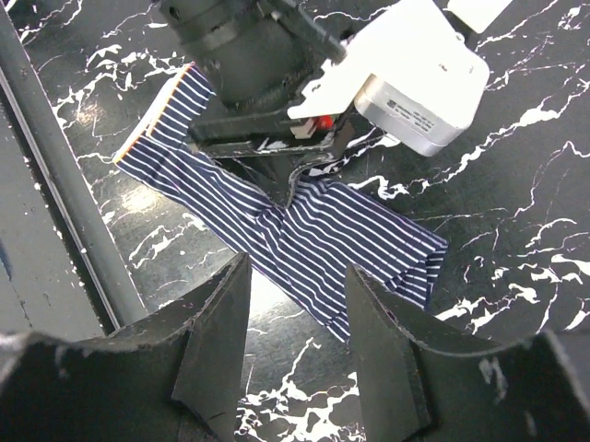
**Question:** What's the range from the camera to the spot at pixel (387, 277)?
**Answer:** Maybe 276 millimeters.

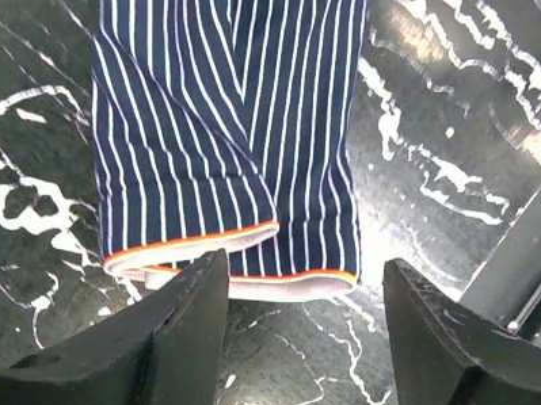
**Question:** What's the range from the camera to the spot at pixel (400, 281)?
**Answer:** Maybe 126 millimeters.

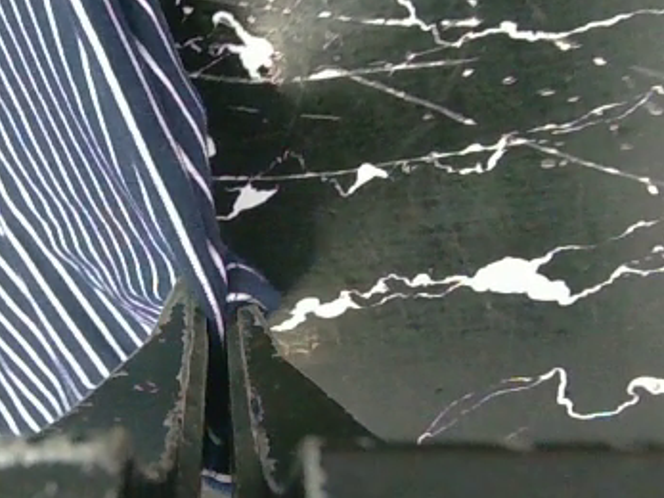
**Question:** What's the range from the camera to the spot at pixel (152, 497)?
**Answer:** Maybe 42 millimeters.

